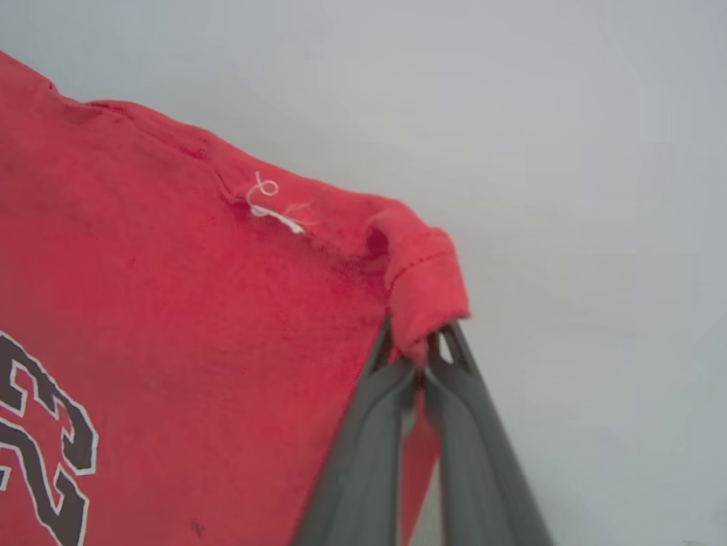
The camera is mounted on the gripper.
the spot at (495, 169) camera depth - 41.3cm.
farther-by the spot at (108, 50) vs the spot at (551, 389) - 11.9cm.
the spot at (578, 51) z-depth - 33.3cm.
the spot at (190, 41) ↔ the spot at (108, 50) distance - 16.0cm.
camera-to-spot at (304, 82) distance - 47.8cm.
